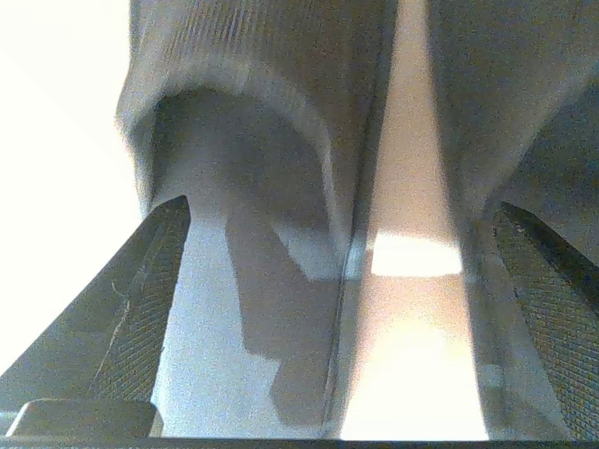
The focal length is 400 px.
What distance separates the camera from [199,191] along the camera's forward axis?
0.508ft

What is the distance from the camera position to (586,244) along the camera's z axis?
0.439 feet

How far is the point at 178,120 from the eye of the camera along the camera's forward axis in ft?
0.521

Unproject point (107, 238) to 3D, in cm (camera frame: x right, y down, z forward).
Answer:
(-7.7, 0.6, 16.4)

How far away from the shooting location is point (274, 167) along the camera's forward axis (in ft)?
0.508

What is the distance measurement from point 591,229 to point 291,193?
4.21 inches

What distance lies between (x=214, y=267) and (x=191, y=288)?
1.1cm

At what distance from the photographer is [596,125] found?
0.141 m

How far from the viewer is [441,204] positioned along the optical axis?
0.498ft

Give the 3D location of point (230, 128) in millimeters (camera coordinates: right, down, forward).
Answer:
(-27, -38, 159)

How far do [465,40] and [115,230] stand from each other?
0.153 m

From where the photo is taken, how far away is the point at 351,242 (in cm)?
15.3

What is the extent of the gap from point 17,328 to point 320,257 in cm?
13.1

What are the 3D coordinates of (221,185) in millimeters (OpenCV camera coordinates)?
(-30, -15, 154)

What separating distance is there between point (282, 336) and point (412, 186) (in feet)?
0.243

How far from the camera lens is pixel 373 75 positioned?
6.05 inches

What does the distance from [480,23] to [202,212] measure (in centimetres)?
12.4

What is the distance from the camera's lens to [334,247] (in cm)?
15.2
